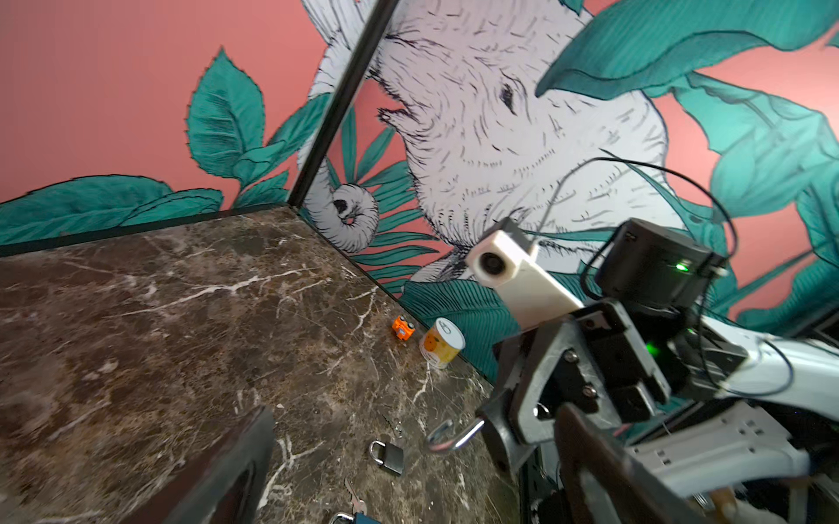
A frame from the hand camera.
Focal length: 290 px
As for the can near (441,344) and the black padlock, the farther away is the can.
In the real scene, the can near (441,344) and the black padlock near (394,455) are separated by 222 millimeters, point to point.
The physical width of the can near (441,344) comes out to 91 millimeters.
